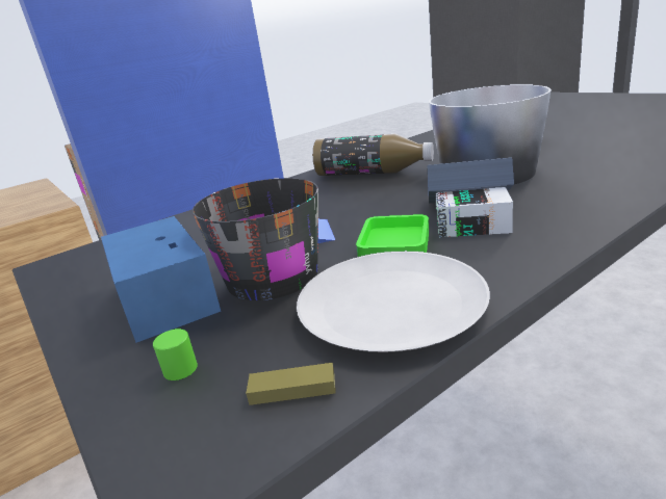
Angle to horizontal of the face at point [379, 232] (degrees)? 2
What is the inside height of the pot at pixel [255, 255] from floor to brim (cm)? 8.5
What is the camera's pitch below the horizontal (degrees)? 24
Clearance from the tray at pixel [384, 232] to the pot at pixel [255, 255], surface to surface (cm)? 4.3
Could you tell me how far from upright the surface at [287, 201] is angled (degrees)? 9
